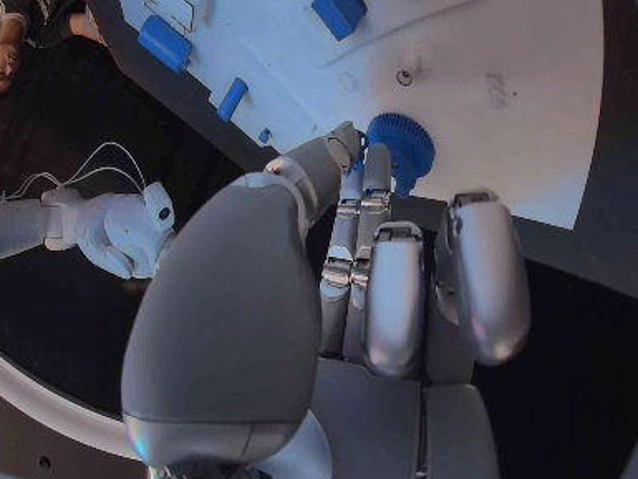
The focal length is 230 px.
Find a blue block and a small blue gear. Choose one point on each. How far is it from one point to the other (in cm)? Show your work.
Blue block: at (338, 5), depth ≈ 8.3 cm
Small blue gear: at (411, 149), depth ≈ 15.8 cm
Gap in the image plane ≈ 7.7 cm
Depth gap = 15.8 − 8.3 = 7.5 cm
Total distance = √(gap in the image plane² + depth gap²) = √(7.7² + 7.5²) = 10.7 cm
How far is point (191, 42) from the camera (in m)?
0.207
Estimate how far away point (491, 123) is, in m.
0.102
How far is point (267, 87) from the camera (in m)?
0.213
